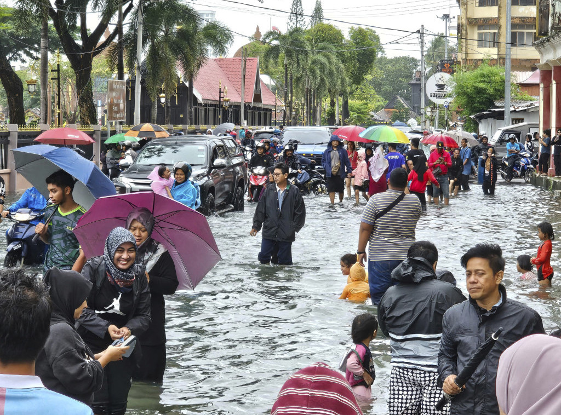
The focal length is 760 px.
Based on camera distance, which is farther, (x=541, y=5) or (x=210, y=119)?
(x=210, y=119)

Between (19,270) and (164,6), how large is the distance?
42.6 meters

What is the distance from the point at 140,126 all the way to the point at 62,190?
22.2 m

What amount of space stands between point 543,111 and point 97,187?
93.0 feet

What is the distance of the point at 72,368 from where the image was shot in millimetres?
3828

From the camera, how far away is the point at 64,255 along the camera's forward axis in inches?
271

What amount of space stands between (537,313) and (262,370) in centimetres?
357

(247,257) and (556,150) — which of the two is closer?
(247,257)

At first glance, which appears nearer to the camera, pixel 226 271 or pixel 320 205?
pixel 226 271

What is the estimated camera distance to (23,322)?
2.71 meters

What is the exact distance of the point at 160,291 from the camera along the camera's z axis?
583 cm

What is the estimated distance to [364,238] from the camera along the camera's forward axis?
8.26 metres

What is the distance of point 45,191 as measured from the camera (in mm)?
8258

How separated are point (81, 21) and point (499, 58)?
4406 centimetres

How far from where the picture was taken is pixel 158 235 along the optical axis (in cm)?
615

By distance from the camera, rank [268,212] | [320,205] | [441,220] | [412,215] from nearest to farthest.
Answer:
[412,215], [268,212], [441,220], [320,205]

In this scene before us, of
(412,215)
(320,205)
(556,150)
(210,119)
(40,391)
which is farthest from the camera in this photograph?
(210,119)

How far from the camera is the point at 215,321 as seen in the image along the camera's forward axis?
9039mm

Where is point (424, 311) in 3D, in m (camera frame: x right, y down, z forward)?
(0.96, 0.69, 5.09)

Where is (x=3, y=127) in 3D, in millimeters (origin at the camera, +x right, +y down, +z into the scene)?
(-9337, -2701, 25703)

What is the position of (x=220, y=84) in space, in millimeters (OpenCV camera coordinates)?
(-4928, -10149, 62750)

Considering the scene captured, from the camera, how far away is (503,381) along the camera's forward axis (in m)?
2.56

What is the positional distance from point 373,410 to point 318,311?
3314 mm
